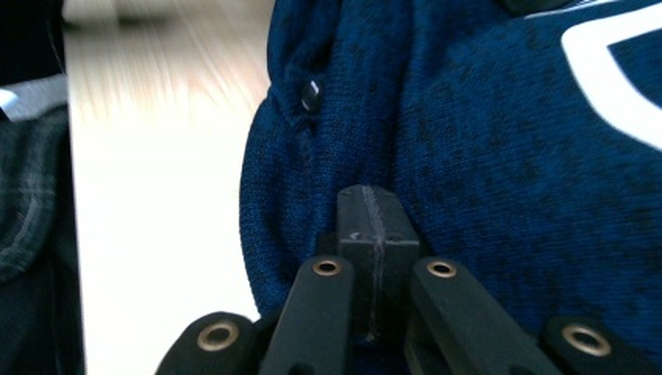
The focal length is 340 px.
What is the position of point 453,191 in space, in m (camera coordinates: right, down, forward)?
(0.039, 0.001, 0.107)

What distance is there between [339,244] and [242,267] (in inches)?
2.57

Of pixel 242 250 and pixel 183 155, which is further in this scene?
pixel 183 155

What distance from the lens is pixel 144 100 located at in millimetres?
191

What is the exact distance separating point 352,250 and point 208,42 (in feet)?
0.621

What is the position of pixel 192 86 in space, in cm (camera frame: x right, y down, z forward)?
(-7.8, -5.7, 19.2)

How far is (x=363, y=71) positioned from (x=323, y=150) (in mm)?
43

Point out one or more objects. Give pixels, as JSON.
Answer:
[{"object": "navy fabric", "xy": [483, 157]}, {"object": "small dark button", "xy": [309, 96]}]

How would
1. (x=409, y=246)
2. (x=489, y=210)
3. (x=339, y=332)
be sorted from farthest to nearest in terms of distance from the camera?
(x=489, y=210) → (x=409, y=246) → (x=339, y=332)

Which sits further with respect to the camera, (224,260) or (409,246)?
(224,260)

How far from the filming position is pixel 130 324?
125 mm

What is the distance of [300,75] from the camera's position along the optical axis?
158 millimetres

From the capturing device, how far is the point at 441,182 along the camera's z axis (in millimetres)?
112

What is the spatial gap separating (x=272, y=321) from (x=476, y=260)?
6.2cm

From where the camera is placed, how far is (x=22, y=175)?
0.194 m

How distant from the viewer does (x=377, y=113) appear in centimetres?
14.2

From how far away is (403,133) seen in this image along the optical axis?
136 millimetres

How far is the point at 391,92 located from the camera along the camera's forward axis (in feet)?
0.478
